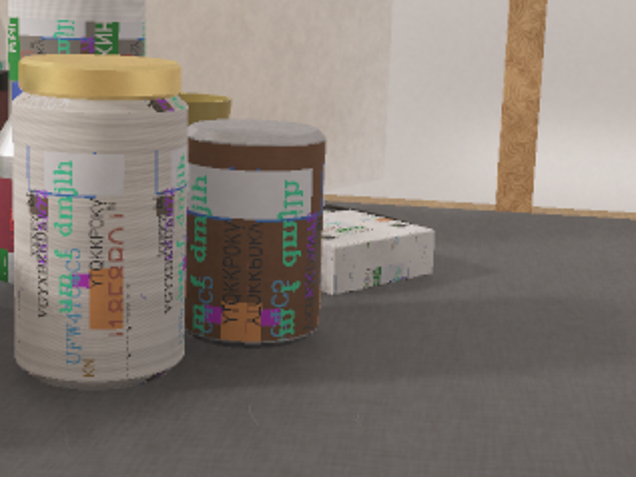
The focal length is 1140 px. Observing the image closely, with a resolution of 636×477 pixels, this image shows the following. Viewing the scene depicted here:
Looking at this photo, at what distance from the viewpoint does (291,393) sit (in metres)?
0.526

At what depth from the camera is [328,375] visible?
0.551 meters

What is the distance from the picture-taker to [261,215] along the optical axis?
0.570m

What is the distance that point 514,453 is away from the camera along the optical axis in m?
0.465

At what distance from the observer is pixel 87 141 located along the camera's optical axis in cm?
49.3

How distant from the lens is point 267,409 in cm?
50.5

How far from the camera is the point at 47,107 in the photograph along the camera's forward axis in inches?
19.47

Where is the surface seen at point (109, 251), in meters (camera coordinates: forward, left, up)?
(0.505, 0.091, -0.006)

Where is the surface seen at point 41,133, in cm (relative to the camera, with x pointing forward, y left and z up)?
(49.7, 11.9, 4.5)

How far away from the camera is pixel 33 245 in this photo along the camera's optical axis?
511mm

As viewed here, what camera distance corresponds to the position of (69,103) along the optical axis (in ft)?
1.619
